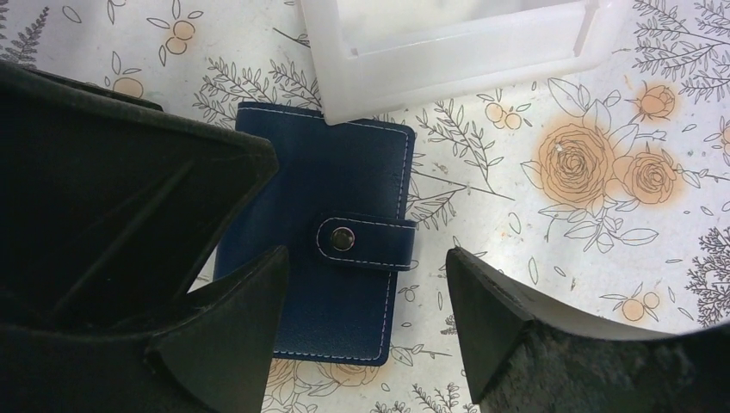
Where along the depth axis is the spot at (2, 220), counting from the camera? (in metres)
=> About 0.068 metres
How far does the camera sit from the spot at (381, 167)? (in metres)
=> About 0.156 metres
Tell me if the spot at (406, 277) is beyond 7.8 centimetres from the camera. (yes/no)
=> Yes
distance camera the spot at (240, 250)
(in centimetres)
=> About 15.0 centimetres
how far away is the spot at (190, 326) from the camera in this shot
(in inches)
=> About 2.8 inches
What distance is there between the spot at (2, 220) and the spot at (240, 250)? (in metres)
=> About 0.085 metres
